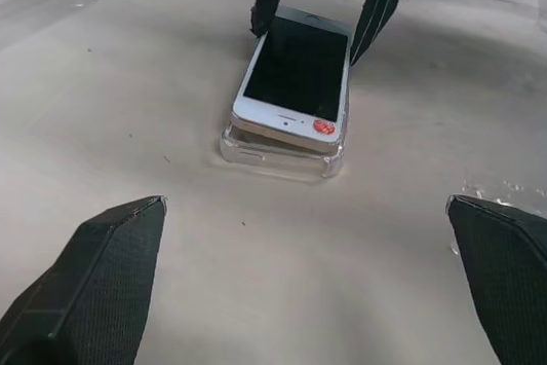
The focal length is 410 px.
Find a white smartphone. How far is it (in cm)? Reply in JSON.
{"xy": [291, 100], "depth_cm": 20.4}
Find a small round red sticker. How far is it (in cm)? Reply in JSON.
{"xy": [323, 128], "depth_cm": 19.1}
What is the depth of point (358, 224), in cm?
16.4
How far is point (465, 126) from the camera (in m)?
0.22
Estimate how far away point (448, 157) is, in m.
0.20
